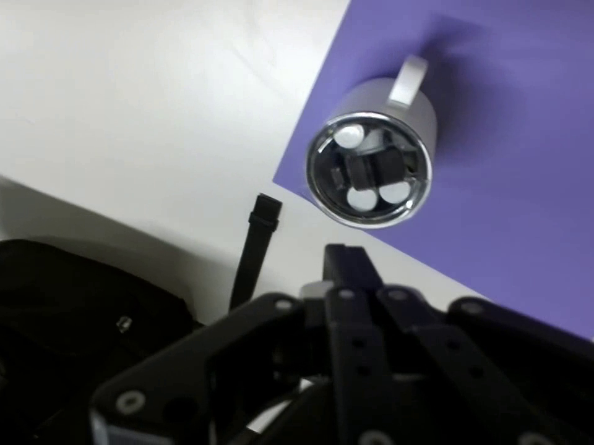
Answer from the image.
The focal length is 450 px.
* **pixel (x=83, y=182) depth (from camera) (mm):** 530
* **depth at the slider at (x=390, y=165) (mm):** 307
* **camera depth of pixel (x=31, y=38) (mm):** 452
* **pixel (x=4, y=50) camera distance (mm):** 470
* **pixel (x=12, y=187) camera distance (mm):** 572
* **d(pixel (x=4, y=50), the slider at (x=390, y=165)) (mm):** 437
